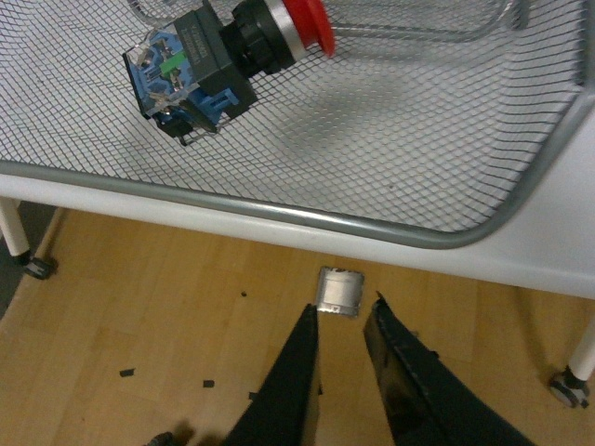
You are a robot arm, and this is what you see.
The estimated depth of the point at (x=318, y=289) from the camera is 0.97 meters.
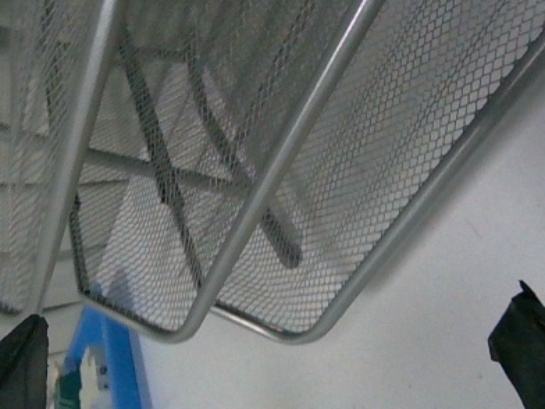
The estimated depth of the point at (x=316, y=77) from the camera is 0.15 meters.
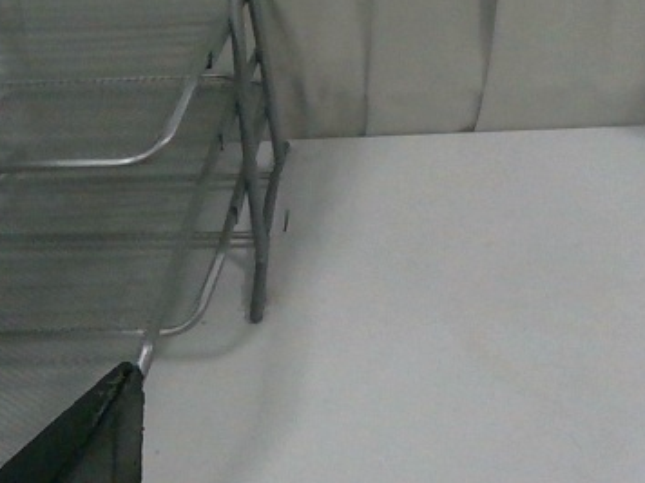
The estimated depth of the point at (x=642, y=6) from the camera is 0.67 meters.
